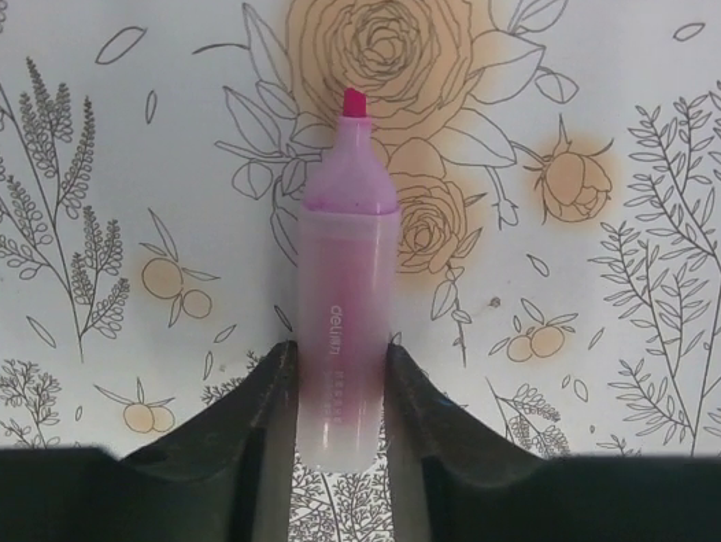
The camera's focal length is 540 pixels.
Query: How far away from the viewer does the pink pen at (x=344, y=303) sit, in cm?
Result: Looks like 12.7 cm.
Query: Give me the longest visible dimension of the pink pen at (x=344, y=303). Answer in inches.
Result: Estimated 3.9 in.
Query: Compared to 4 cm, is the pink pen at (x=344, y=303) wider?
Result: no
